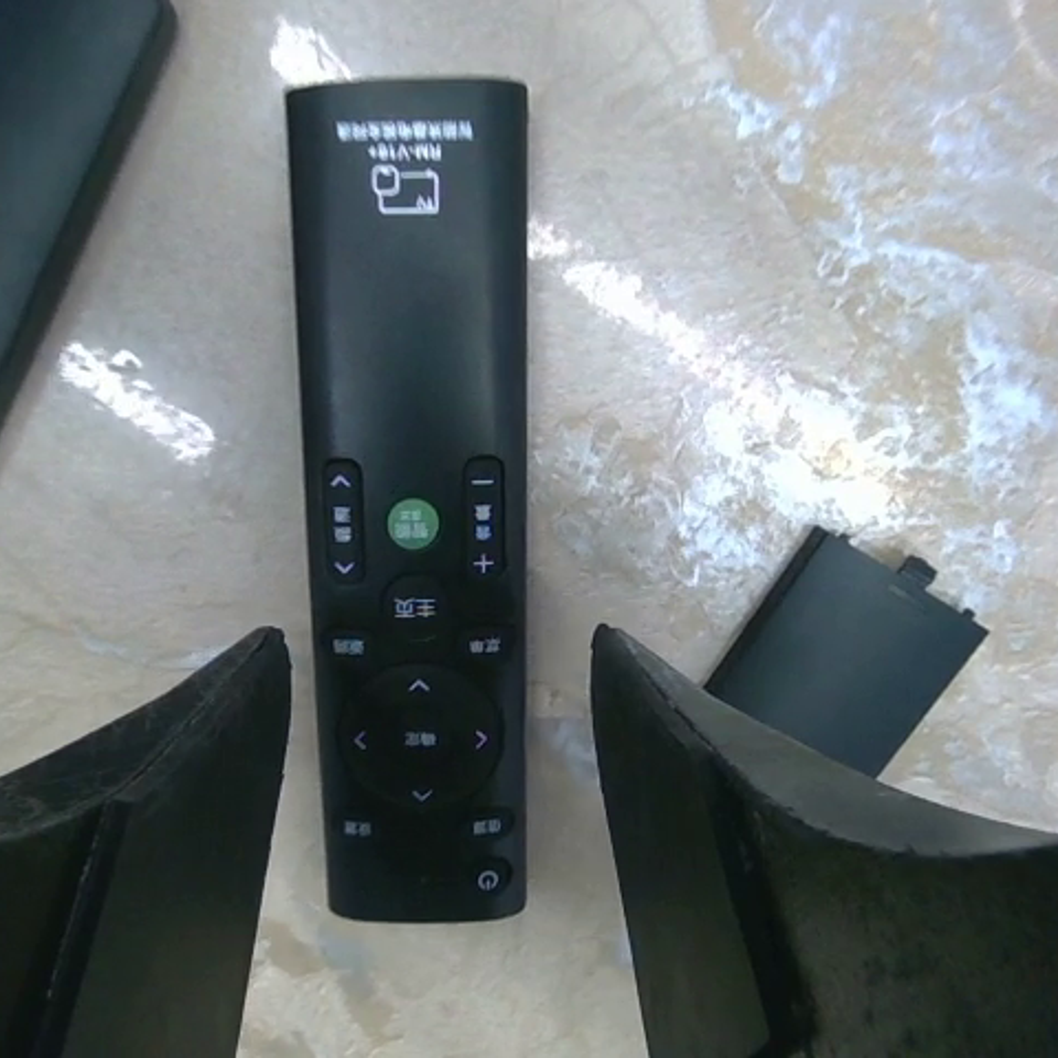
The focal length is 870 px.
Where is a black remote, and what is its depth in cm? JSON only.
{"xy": [408, 166], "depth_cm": 13.6}
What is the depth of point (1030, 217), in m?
0.150
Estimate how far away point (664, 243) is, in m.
0.152
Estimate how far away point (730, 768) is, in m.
0.086
